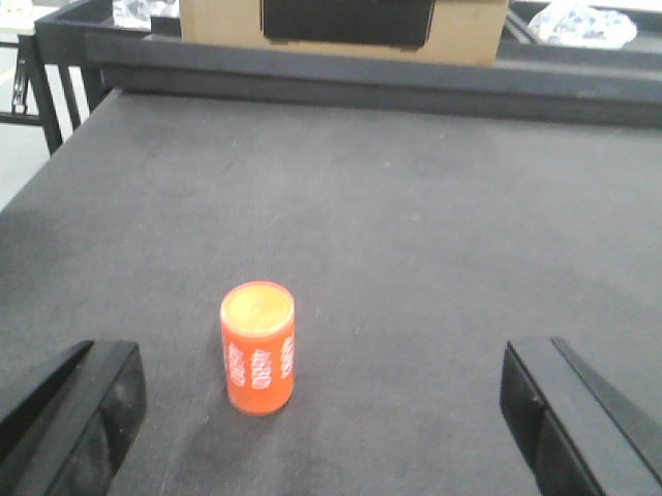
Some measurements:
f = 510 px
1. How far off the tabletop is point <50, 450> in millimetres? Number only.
232
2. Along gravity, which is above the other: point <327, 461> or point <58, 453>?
point <58, 453>
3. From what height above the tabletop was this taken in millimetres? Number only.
306
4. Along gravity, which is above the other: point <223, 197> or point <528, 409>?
point <528, 409>
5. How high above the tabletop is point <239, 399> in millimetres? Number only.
17
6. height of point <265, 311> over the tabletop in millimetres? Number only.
79
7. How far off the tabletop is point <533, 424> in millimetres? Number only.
227
